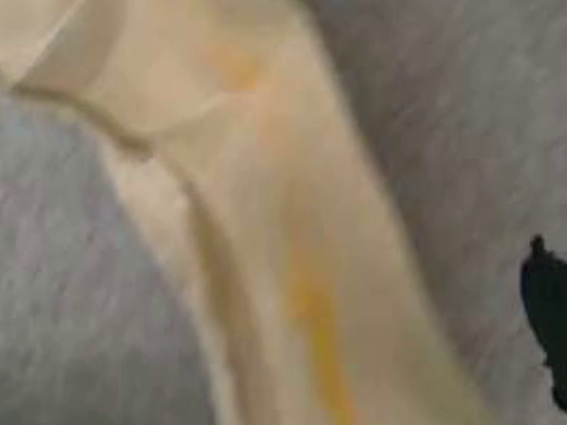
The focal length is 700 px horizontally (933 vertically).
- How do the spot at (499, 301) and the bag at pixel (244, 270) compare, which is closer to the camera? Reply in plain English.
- Measured from the camera, the closer of the spot at (499, 301) and the bag at pixel (244, 270) is the bag at pixel (244, 270).
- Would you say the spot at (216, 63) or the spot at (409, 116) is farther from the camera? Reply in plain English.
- Ranking the spot at (216, 63) and the spot at (409, 116) by depth, the farther comes out as the spot at (409, 116).
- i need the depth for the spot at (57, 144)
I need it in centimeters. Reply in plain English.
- From the lens, the spot at (57, 144) is about 25.0 centimeters away.
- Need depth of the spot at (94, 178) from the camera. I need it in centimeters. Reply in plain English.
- Looking through the camera, the spot at (94, 178) is about 24.8 centimeters away.
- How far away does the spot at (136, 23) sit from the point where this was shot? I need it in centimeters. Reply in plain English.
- In camera coordinates, the spot at (136, 23) has a depth of 15.8 centimeters.
